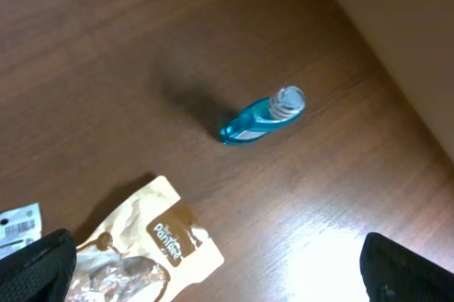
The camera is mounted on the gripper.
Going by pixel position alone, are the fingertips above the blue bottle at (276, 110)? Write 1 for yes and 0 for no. 0.
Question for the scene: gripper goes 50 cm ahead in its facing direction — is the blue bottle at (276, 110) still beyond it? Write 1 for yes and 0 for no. 0
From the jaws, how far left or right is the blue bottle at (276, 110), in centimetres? About 6.4 cm to the right, I think.
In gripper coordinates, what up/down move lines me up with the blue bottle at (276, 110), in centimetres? The TCP, moving up or down in gripper coordinates to center on the blue bottle at (276, 110), needs to go 3.9 cm down.
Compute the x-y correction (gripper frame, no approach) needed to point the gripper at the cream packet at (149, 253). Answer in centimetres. The alignment correction needed for the cream packet at (149, 253) in the gripper's frame is 8.9 cm to the left and 22.5 cm down.
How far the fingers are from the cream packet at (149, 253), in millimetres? 324 mm from the fingertips.
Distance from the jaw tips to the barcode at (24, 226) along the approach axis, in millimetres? Approx. 222 mm.
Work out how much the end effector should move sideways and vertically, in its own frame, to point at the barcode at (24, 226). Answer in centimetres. The alignment correction needed for the barcode at (24, 226) in the tool frame is 24.7 cm to the left and 18.8 cm down.
